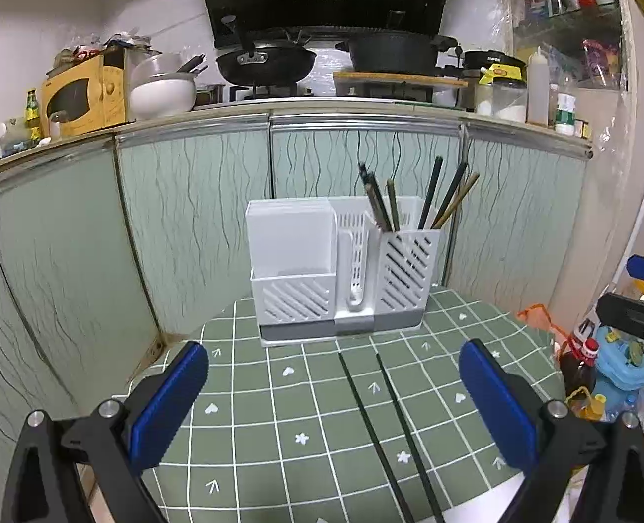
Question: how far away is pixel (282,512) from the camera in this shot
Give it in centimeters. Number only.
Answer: 20.7

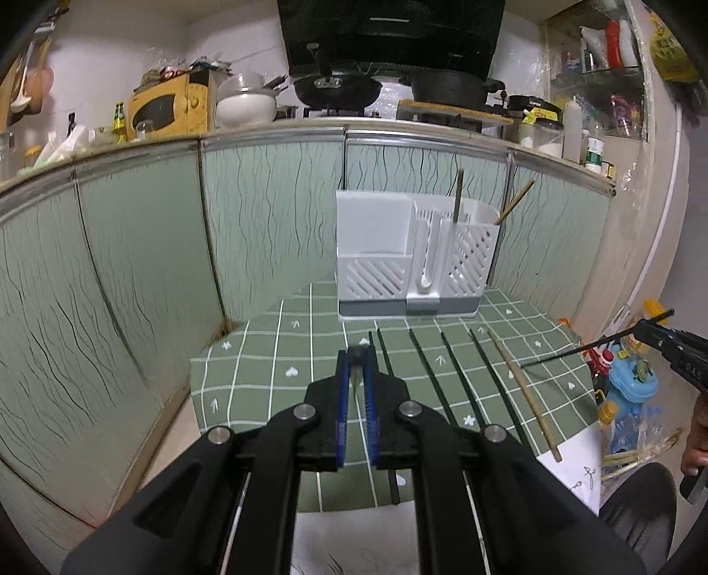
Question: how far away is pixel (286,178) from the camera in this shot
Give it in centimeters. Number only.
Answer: 68.8

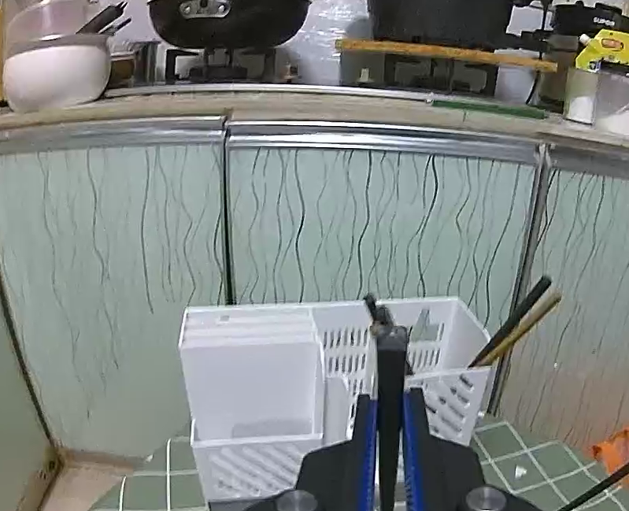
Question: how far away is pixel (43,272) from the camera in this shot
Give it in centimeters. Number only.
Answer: 74.4

